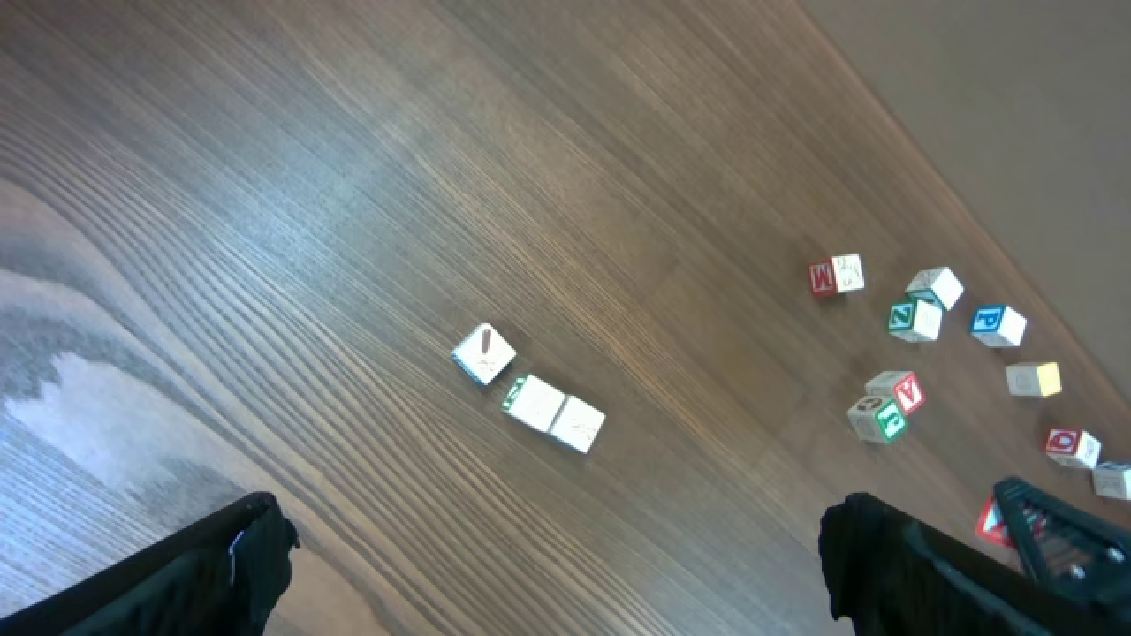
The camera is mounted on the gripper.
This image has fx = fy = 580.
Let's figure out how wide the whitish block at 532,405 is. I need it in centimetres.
3.5 centimeters
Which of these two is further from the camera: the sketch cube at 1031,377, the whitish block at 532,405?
the sketch cube
